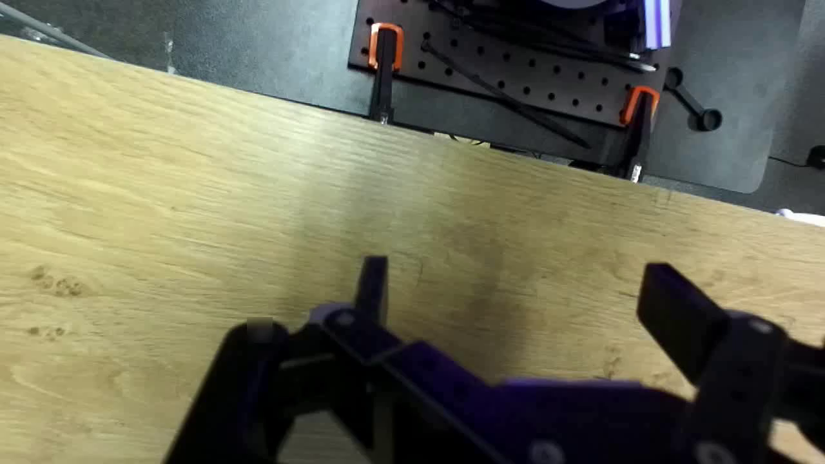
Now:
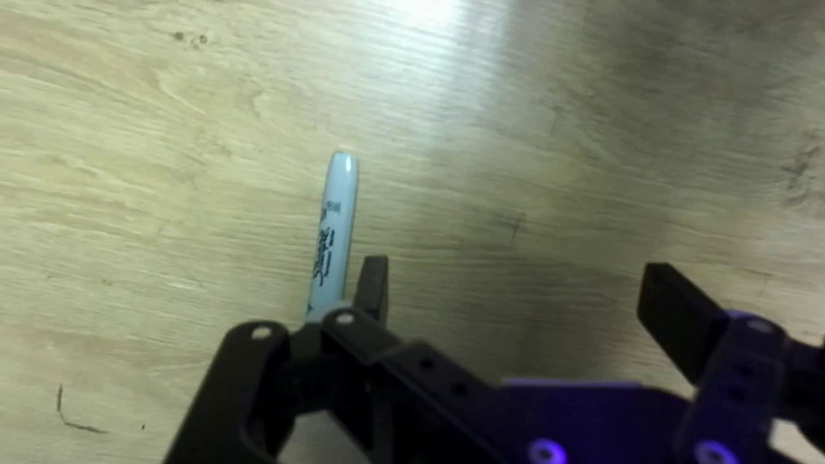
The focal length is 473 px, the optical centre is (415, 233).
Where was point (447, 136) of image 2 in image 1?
hidden
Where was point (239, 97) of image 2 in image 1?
[97, 379]
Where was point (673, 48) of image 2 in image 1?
[492, 296]
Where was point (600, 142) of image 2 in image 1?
hidden
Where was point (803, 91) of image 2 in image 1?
[598, 317]
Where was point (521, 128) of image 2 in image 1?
hidden
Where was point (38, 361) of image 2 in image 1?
out of view
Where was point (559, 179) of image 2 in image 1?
hidden
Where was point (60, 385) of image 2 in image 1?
out of view
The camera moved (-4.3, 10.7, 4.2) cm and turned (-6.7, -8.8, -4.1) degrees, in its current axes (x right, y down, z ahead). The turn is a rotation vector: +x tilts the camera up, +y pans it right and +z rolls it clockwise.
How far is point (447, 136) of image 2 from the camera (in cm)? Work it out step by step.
Same point in image 1: hidden, so can't triangulate
Depth ≈ 25.4 cm
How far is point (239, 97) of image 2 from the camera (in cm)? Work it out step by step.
Same point in image 1: (97, 379)
Lens distortion: small
With the camera's turn undone = (97, 379) rotated by (6.7, 8.8, 4.1) degrees = (193, 293)
Parallax in y = 293 - 97 = 196 px
Pixels from centre = 293 - 233 = 60 px
Depth = (focal length × move down - pixels from centre × move ahead) / parallax = (473 × 10.7 - 60 × 4.2) / 196 = (5061.1 - 252) / 196 = 4809.1 / 196 = 24.5 cm
